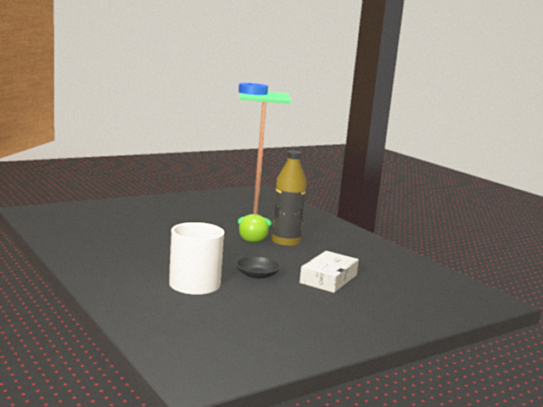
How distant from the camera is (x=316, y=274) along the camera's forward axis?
1.238 metres

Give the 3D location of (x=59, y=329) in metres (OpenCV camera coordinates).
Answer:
(-0.888, 0.528, 2.858)

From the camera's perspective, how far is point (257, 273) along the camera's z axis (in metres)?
1.236

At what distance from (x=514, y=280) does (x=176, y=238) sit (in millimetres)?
3140

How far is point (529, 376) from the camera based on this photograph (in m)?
2.801

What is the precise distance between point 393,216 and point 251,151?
2189 millimetres

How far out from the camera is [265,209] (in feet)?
5.594

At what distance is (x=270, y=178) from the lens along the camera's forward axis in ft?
18.730

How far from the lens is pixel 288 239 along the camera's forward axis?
1451mm

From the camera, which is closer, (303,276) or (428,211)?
(303,276)

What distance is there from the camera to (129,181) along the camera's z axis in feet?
17.153

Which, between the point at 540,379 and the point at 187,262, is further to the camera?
the point at 540,379

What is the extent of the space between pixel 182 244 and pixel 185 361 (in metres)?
0.255

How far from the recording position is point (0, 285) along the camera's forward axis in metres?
3.229

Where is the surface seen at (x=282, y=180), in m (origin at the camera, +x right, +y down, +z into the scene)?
(0.024, -0.049, 1.424)

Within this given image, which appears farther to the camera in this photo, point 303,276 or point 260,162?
point 260,162

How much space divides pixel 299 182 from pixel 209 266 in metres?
0.338
